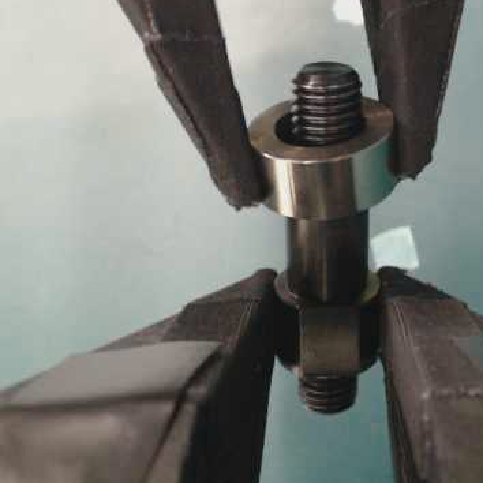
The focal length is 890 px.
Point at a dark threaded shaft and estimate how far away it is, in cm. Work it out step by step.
Location: (326, 111)
Edge pixels: (324, 61), (329, 143)
Apparent span = sqrt((329 - 324)^2 + (143 - 61)^2) = 82 px
True span: about 1.2 cm
Distance from the camera = focal length * true span / apparent span = 890 * 1.2 / 82 = 13.0 cm
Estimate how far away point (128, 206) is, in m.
0.259
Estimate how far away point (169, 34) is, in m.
0.103
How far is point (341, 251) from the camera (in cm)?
14.4
